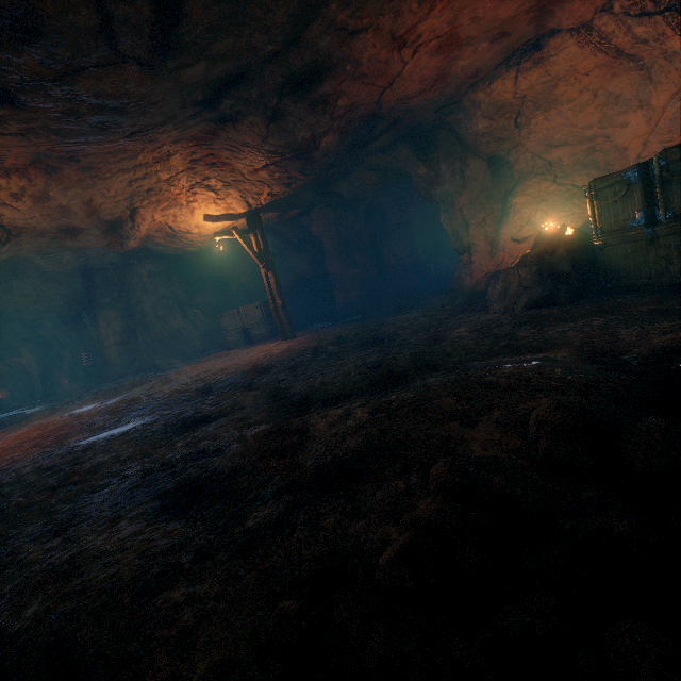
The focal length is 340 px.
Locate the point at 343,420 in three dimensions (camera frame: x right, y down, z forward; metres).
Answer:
(0.02, 0.68, 2.89)

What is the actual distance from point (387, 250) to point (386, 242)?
46cm

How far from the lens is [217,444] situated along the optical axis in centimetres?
353

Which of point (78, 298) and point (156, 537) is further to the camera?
point (78, 298)

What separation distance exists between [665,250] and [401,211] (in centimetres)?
1329

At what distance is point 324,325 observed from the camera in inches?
570

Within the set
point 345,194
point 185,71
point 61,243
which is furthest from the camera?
point 345,194

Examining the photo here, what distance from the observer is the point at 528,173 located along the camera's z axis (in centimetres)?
941

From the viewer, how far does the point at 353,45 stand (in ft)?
17.8

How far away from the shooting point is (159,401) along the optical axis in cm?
700

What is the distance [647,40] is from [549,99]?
192 cm

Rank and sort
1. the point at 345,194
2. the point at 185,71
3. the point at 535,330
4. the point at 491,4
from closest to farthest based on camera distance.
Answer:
1. the point at 535,330
2. the point at 185,71
3. the point at 491,4
4. the point at 345,194

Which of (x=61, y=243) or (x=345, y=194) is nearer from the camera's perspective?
(x=61, y=243)

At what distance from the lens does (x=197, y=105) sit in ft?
20.0

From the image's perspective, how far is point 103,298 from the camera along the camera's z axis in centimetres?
1599

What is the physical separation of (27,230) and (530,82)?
13446mm

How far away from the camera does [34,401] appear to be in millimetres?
16797

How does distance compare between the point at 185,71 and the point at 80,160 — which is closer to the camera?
the point at 185,71

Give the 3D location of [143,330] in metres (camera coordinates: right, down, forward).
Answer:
(-10.00, -0.51, 17.25)

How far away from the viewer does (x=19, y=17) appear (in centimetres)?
326

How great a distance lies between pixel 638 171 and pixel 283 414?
5861 mm

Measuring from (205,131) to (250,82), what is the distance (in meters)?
2.10

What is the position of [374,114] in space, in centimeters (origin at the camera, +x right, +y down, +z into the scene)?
(82, -550, 828)
